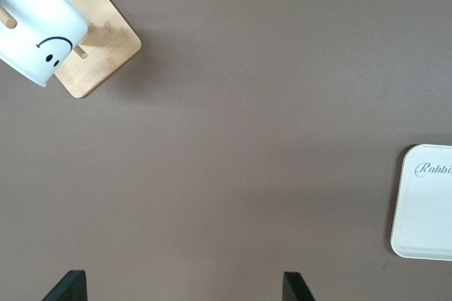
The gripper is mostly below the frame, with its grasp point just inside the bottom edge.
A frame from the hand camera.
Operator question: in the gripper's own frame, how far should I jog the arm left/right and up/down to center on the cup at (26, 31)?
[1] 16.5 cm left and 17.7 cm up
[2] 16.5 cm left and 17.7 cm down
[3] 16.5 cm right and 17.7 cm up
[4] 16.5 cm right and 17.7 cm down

[1]

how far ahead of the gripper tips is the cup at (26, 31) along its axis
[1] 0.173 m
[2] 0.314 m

[1]

